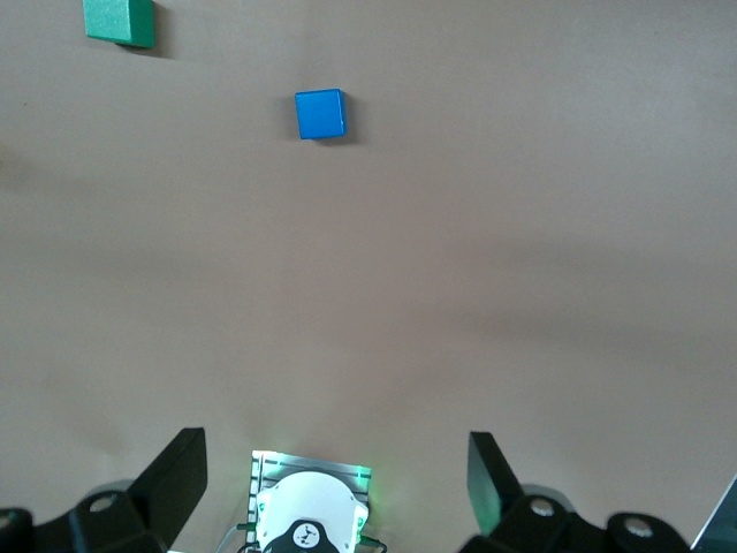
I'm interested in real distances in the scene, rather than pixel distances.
As the crow flies, pixel <486, 177> to pixel <136, 486> is 52.1 centimeters.
Of the green cube at <119, 20> and pixel <136, 486>, nearest the camera position is pixel <136, 486>.
Measured from the camera, the blue cube at <318, 114> is 49.4 centimeters away.
From the lens, pixel <486, 177> is about 55.9 centimeters away.
From the lens, pixel <276, 171> is about 56.3 centimeters away.
